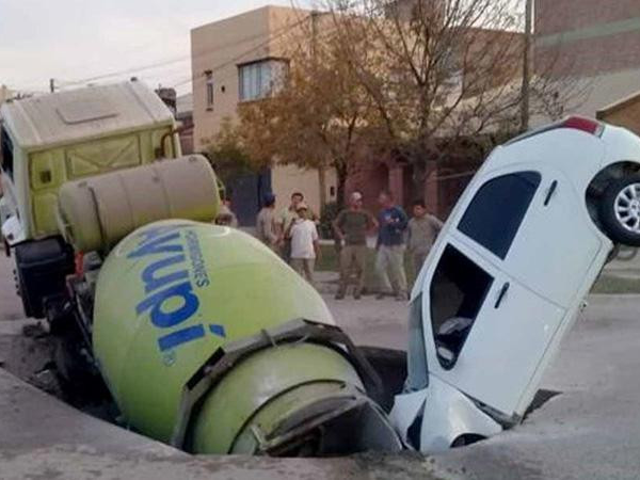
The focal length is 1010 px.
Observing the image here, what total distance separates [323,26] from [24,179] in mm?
15679

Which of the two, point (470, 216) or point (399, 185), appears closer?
point (470, 216)

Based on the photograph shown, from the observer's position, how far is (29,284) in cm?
1175

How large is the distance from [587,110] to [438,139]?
443 inches

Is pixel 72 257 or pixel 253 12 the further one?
pixel 253 12

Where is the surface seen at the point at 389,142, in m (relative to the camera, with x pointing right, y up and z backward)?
(1.53, 2.14, -22.17)

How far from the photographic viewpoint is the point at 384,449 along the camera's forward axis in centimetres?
681

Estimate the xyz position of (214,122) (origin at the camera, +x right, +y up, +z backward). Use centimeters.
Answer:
(-437, 490, -4204)

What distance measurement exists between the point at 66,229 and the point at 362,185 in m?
27.5

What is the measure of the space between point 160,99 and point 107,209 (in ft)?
12.7

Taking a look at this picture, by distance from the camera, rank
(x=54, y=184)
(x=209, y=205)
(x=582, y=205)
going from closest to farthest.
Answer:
(x=582, y=205), (x=209, y=205), (x=54, y=184)

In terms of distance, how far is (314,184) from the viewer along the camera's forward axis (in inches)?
1523

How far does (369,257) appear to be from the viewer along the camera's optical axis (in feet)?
60.6

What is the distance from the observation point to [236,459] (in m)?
6.40

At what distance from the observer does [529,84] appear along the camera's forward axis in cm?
2154

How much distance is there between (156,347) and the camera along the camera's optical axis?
24.7 ft

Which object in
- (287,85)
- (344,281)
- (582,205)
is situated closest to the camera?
(582,205)

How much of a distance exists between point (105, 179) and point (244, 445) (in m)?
4.29

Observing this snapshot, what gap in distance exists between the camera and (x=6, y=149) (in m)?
13.4

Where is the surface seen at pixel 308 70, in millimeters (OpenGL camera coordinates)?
(-294, 4431, -26501)

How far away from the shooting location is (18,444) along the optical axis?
7.22 metres

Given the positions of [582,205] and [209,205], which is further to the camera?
[209,205]

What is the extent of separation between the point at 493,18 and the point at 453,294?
597 inches
